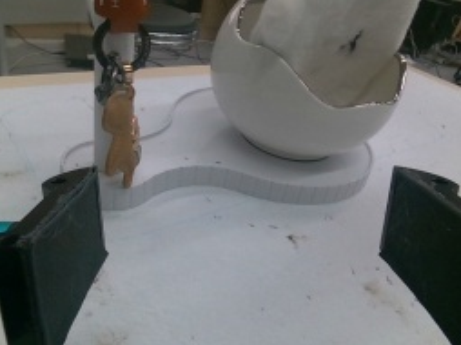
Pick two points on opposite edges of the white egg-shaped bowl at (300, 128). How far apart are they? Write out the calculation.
Actual size ~ 12.1 cm
Edges: (219, 38), (378, 129)
Size in the image = sqrt((378 - 219)**2 + (129 - 38)**2) = 183 px
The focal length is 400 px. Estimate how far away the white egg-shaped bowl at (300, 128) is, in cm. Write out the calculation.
Distance from the camera = focal length * actual size / size in the image = 400 * 12.1 / 183 = 26.4 cm
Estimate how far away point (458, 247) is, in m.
0.08
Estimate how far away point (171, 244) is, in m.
0.22
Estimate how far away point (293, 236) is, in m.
0.24
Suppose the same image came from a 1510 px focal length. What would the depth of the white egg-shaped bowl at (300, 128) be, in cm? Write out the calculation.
Distance from the camera = focal length * actual size / size in the image = 1510 * 12.1 / 183 = 99.8 cm
